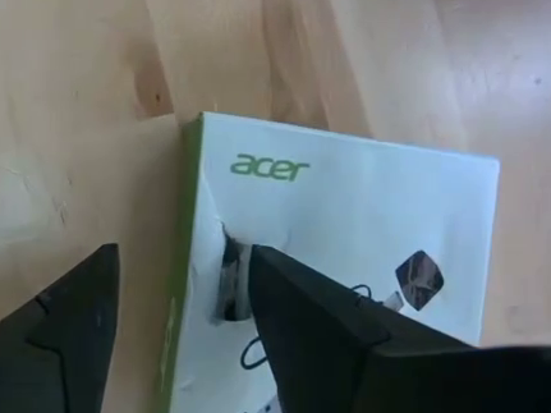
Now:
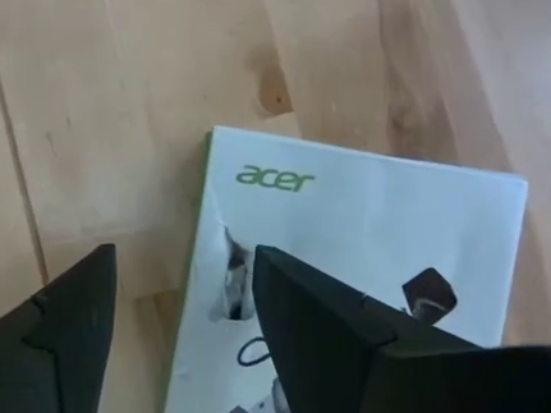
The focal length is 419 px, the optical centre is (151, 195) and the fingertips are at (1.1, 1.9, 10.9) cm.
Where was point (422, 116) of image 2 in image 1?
[302, 117]
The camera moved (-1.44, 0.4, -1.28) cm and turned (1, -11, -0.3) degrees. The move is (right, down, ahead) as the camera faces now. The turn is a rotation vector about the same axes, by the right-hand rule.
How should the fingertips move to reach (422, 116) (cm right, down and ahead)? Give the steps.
In image 1: (302, 117)
Lens distortion: small, but the point shifts too little to triangulate reliably
Depth by eye: about 12.4 cm
Right of the camera = (x - centre x) * depth / focal length = (422 - 151) * 12.4 / 419 = 8.0 cm
Down from the camera = (y - centre y) * depth / focal length = (116 - 195) * 12.4 / 419 = -2.3 cm
From the fingertips = (right, down, depth) - fingertips = (8.0, -2.3, 12.4) - (1.1, 1.9, 10.9) = (6.9, -4.2, 1.5) cm
Would closing now pinch that exact spot? no
